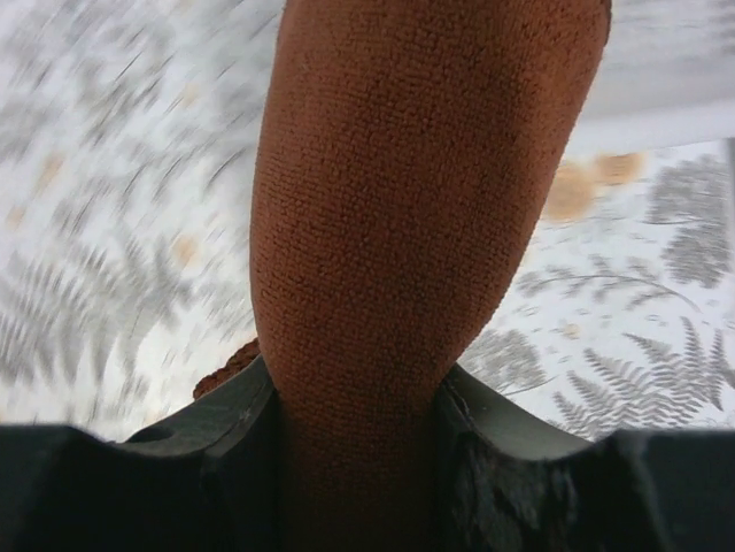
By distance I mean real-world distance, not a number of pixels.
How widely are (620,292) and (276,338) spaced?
12.50 inches

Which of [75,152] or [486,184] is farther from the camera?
[75,152]

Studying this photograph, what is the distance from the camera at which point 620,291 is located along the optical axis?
0.35 metres

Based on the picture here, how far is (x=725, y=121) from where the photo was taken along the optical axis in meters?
0.28

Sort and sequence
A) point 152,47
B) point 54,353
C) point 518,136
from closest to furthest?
point 518,136, point 152,47, point 54,353

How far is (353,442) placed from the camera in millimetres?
96

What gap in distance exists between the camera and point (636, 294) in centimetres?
34.8

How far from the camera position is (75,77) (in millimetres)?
305

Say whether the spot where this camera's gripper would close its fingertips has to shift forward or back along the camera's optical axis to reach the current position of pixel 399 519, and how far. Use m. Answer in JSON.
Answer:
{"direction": "back", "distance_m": 0.046}

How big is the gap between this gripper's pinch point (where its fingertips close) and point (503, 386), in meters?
0.23

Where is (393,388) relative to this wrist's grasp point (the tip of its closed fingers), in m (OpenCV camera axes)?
(0.008, 0.002, -0.055)

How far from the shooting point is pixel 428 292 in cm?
8.9

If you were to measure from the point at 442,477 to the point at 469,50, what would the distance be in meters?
0.07

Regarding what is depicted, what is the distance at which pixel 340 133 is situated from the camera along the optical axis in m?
0.08

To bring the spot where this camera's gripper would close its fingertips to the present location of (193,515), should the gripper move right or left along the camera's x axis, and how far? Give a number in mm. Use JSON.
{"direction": "left", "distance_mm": 16}

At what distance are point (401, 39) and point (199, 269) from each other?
27.6 centimetres

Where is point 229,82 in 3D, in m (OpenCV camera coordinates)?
(-0.087, -0.121, 0.311)

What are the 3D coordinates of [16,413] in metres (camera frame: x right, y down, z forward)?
(-0.239, 0.094, 0.331)

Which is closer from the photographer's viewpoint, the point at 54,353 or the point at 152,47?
the point at 152,47

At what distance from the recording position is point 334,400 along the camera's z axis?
0.309 feet

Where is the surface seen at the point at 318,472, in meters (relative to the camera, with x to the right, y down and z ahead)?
(-0.010, 0.039, 0.098)

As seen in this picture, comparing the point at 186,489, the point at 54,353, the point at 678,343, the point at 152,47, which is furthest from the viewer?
the point at 678,343

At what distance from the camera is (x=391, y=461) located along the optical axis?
0.10 m

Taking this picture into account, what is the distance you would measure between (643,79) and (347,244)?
0.32 m

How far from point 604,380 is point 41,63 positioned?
0.43 meters

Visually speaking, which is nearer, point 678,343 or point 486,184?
point 486,184

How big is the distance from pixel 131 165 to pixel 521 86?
29.4cm
